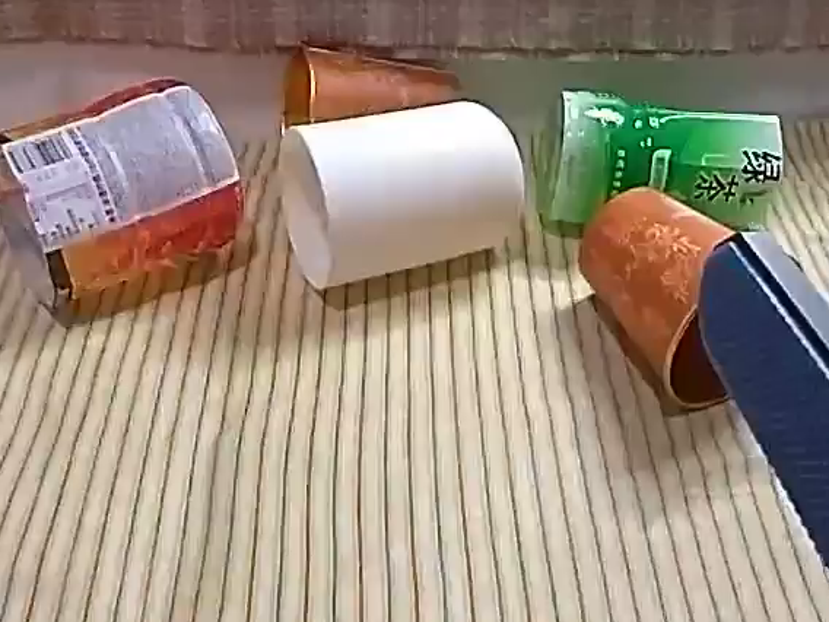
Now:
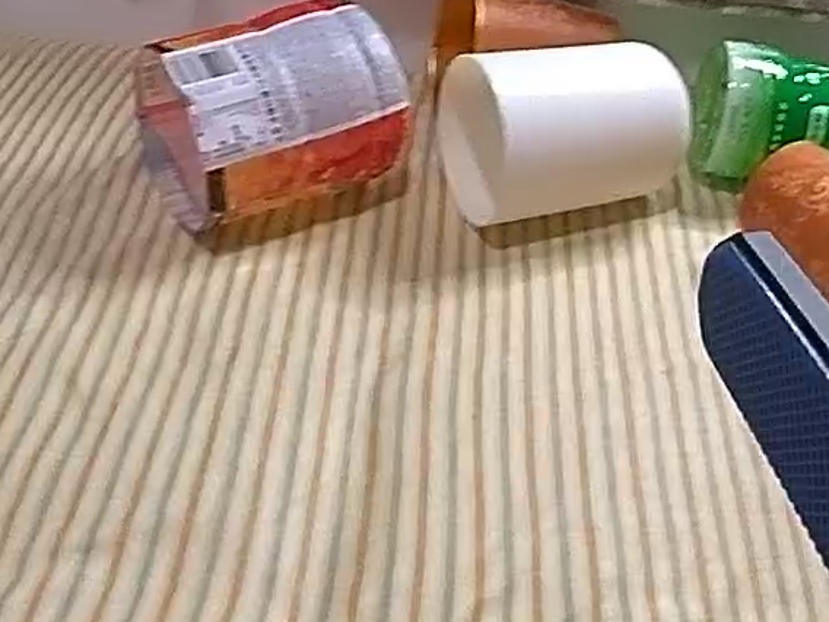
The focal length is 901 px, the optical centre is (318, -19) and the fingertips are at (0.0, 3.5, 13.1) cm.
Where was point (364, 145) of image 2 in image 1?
[197, 220]
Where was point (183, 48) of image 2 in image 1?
[20, 138]
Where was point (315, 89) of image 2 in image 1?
[143, 171]
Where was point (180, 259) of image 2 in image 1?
[37, 333]
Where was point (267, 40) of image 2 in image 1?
[99, 126]
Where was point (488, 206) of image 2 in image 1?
[326, 269]
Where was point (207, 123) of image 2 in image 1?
[43, 208]
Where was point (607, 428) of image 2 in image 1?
[438, 482]
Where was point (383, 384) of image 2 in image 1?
[221, 444]
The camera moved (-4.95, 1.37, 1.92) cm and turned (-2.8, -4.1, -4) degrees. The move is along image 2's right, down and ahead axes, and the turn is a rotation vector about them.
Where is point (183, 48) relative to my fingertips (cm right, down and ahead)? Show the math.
Match in image 1: (20, 138)
Lens distortion: too large to triangulate
Depth ≈ 35.4 cm
Right of the camera = (x - centre x) × depth / focal length = (183 - 318) × 35.4 / 901 = -5.3 cm
Down from the camera = (y - centre y) × depth / focal length = (48 - (-19)) × 35.4 / 901 = 2.6 cm
From the fingertips = (right, down, depth) - fingertips = (-5.3, 2.6, 35.4) - (0.0, 3.5, 13.1) = (-5.3, -0.9, 22.3) cm
If I closed now, would that point be between the fingertips? no
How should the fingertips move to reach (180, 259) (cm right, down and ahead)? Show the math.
Match in image 1: (37, 333)
Lens distortion: too large to triangulate
Depth ≈ 35.4 cm
Right of the camera ≈ -5.7 cm
Down from the camera ≈ 11.4 cm
From the fingertips = (right, down, depth) - fingertips = (-5.7, 11.4, 35.4) - (0.0, 3.5, 13.1) = (-5.7, 7.9, 22.3) cm
If I closed now, would that point be between the fingertips? no
